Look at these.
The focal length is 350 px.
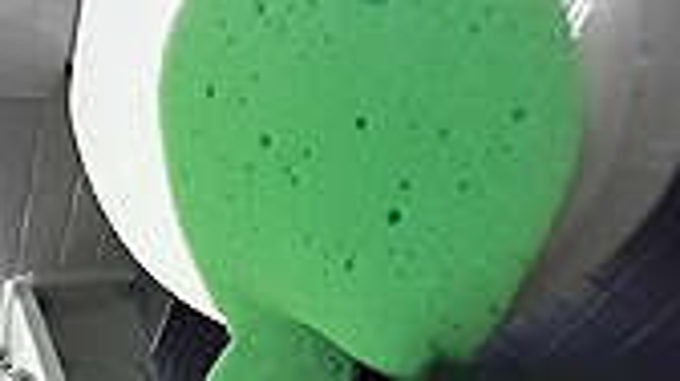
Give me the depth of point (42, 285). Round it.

roughly 83 centimeters

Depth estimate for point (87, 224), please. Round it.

roughly 85 centimeters

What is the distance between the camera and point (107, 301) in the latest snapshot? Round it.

roughly 98 centimeters

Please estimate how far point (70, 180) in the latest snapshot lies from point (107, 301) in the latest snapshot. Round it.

roughly 41 centimeters

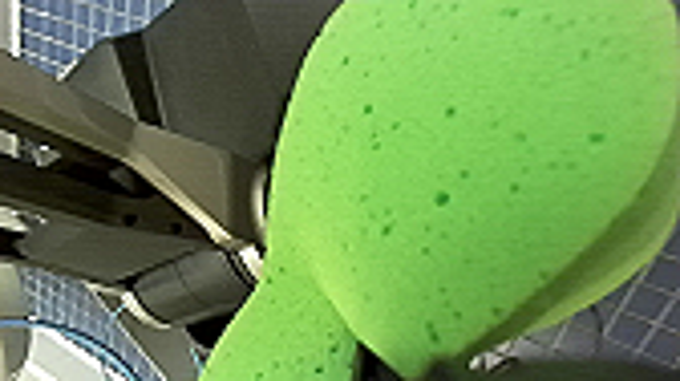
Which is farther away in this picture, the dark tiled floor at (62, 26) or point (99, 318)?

point (99, 318)

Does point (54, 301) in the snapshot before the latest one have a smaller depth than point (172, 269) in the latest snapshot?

no

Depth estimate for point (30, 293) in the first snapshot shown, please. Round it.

roughly 82 centimeters

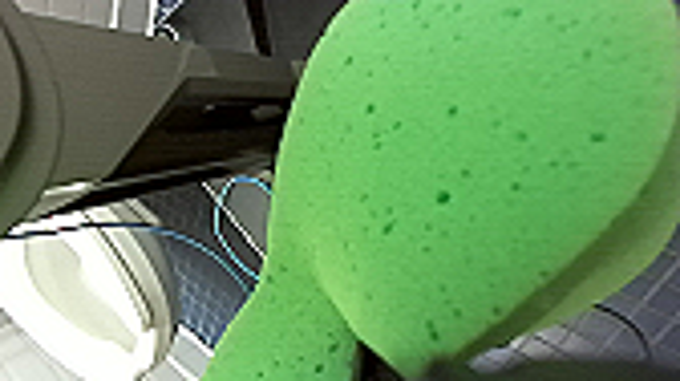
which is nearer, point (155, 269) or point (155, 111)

point (155, 111)

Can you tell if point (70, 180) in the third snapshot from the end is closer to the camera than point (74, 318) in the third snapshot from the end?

yes

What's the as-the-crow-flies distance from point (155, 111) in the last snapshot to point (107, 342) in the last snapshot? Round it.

roughly 77 centimeters

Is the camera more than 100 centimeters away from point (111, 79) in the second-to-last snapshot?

no

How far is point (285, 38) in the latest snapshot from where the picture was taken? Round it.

roughly 54 centimeters

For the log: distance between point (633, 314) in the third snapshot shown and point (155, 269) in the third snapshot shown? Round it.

roughly 87 centimeters

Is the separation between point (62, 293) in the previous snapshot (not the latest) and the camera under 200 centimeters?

yes

